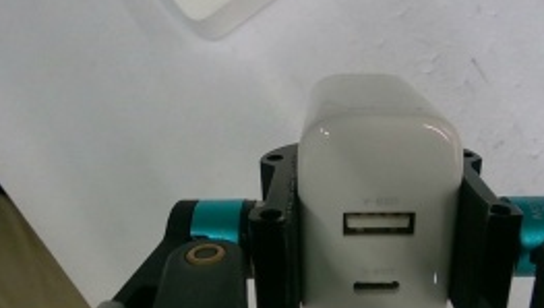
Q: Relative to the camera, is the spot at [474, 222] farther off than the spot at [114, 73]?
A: nope
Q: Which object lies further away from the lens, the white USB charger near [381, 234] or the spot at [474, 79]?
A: spot at [474, 79]
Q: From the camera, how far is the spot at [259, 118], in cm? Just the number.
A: 23.6
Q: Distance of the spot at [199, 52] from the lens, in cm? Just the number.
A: 24.2
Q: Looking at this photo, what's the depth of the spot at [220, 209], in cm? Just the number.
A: 9.1
